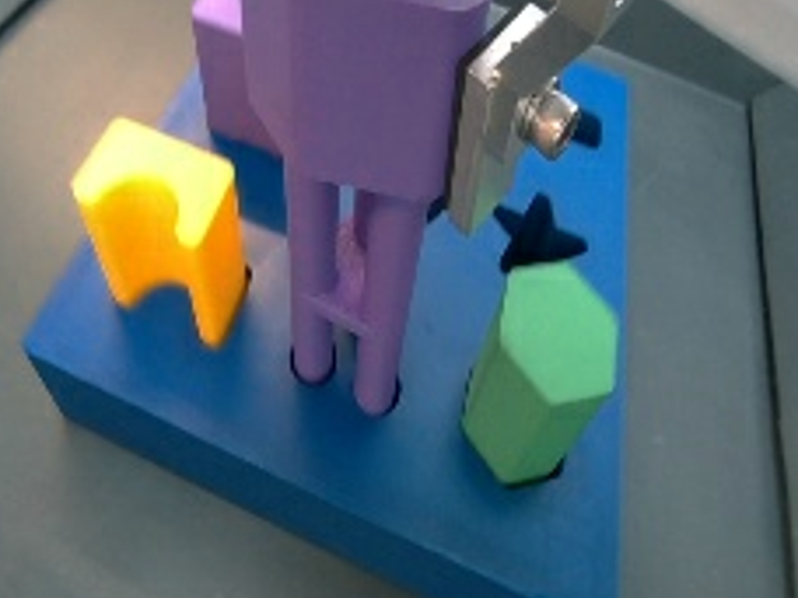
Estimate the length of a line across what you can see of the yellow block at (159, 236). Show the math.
Physical span ~ 6.3 cm
Endpoints: (127, 307), (198, 151)
Span in the image = sqrt((198 - 127)**2 + (307 - 151)**2) = 171 px
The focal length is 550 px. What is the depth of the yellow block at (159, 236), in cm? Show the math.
Distance = focal length * physical span / span in the image = 550 * 6.3 / 171 = 20.3 cm
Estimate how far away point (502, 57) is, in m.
0.108
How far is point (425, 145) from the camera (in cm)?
12.4
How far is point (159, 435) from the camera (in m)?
0.212
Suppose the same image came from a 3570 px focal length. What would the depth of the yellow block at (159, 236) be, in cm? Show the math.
Distance = focal length * physical span / span in the image = 3570 * 6.3 / 171 = 131.5 cm
